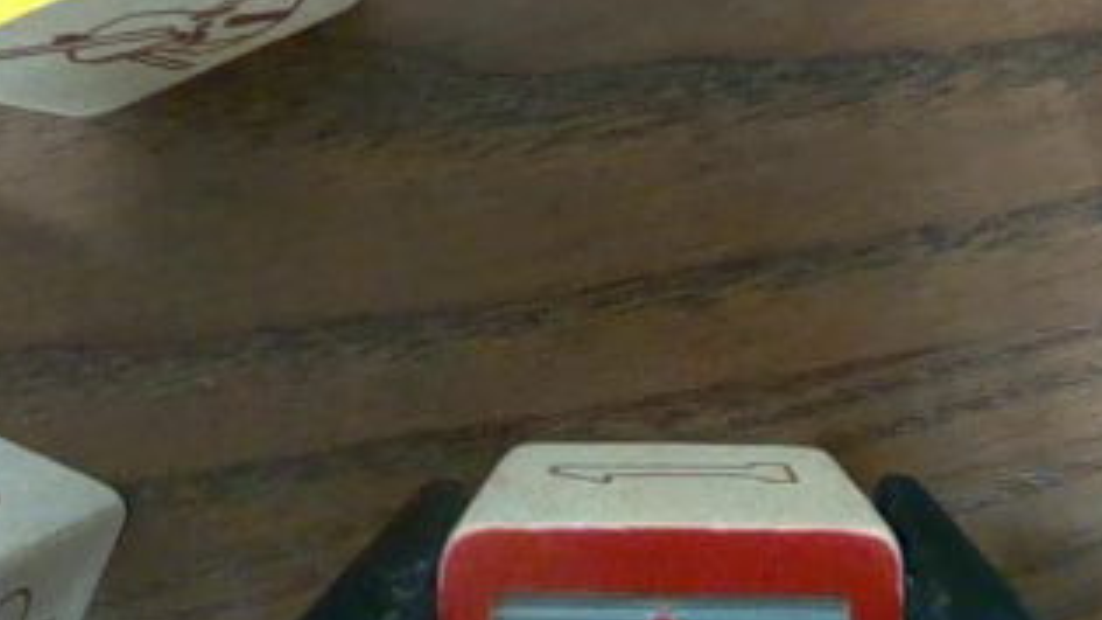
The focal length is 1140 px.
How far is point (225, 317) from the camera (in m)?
0.10
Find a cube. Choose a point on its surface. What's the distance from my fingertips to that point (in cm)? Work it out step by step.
Where the fingertips would meet: at (640, 547), depth ≈ 9.5 cm
Cube: at (669, 576), depth ≈ 7.1 cm
Ahead = object depth - fingertip depth = 7.1 - 9.5 = -2.4 cm
Right of the fingertips ≈ 0.2 cm
Down from the fingertips ≈ -0.7 cm
Total distance = √(ahead² + right² + down²) = √((-2.4)² + 0.2² + (-0.7)²) = 2.5 cm
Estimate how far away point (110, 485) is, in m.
0.10
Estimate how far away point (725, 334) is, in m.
0.10
